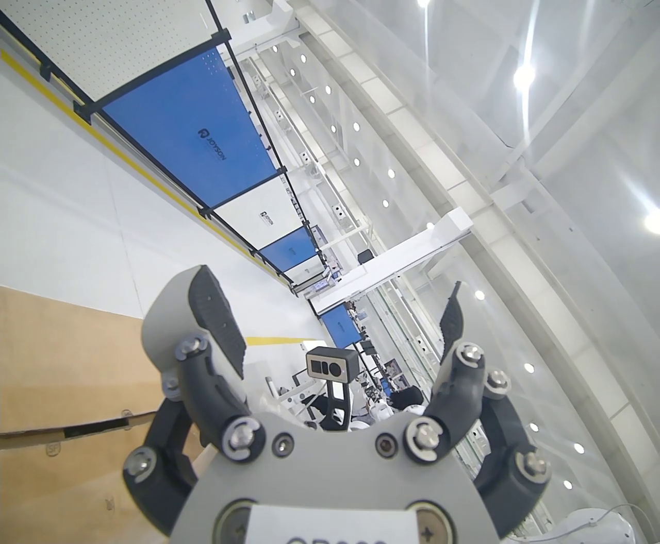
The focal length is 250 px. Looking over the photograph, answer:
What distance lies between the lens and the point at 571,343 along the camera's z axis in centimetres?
649.5

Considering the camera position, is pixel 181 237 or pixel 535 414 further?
pixel 535 414

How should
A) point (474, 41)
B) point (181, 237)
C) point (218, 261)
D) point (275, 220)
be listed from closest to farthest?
point (181, 237) < point (218, 261) < point (275, 220) < point (474, 41)

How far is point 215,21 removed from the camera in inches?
59.89

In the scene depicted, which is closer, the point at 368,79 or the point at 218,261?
the point at 218,261

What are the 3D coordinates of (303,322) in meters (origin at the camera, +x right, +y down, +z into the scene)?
(-0.767, 1.202, 5.860)

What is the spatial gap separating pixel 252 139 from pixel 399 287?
900.8cm

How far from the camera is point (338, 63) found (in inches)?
352.14

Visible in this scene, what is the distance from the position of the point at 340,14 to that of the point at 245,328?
39.765ft

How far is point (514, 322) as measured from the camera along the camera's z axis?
781.8 cm

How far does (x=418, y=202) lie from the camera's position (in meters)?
8.81

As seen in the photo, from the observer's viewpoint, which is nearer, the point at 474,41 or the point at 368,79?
the point at 474,41

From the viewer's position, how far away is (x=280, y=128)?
9.74m

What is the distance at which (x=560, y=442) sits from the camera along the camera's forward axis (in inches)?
296.50

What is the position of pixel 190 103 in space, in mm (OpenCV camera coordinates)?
(-1170, -1348, 1884)

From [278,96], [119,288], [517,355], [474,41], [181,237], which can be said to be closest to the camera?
[119,288]

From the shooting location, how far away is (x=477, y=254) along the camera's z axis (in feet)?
26.47

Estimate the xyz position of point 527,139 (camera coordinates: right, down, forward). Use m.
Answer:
(4.974, -3.485, 6.127)

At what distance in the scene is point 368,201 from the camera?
10.05 meters

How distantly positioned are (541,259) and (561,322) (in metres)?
1.86

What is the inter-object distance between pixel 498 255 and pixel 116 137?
27.622 ft

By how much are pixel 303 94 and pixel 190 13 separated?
10439 mm

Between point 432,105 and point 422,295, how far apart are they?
23.169ft
